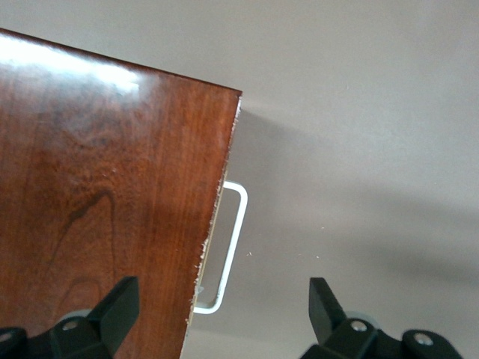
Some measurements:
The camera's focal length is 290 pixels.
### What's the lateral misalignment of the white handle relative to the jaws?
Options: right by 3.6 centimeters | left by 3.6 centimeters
left by 3.6 centimeters

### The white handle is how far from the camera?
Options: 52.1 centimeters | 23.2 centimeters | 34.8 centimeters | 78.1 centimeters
34.8 centimeters

